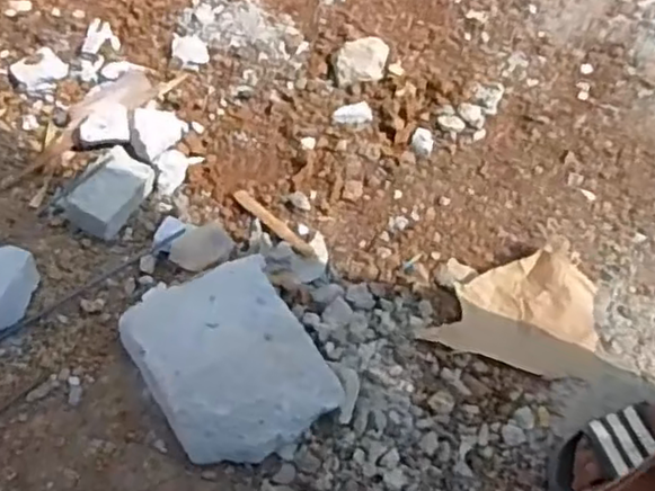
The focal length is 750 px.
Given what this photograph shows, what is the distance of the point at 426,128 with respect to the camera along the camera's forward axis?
1.218 metres

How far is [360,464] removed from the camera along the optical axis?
36.20 inches

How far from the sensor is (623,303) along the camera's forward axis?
1.070 m

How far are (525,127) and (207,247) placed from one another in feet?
1.821

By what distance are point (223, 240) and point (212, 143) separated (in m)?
0.231

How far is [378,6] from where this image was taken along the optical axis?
1.390 meters

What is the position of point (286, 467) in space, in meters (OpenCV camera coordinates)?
(-0.050, 0.270, 0.908)

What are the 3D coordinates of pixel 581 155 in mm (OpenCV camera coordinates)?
(392, -139, 1216)

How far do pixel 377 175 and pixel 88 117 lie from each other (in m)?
0.460

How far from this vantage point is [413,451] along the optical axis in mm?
937

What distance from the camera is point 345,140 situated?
47.64 inches

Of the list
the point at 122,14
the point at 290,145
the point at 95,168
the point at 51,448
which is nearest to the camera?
the point at 51,448

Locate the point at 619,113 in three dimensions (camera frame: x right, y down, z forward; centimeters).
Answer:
(47.4, -21.6, 128.3)

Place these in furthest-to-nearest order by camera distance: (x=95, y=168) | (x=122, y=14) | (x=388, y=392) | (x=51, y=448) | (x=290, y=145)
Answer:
(x=122, y=14), (x=290, y=145), (x=95, y=168), (x=388, y=392), (x=51, y=448)

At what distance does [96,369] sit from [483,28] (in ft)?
2.930

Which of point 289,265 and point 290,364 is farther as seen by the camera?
point 289,265

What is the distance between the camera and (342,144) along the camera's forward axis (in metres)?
1.207

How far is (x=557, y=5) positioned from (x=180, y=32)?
2.238 feet

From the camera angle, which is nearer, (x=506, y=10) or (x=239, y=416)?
(x=239, y=416)

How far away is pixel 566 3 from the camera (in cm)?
141.6

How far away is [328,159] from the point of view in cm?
119.3

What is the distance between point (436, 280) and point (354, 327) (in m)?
0.141

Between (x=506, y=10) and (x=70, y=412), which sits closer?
(x=70, y=412)
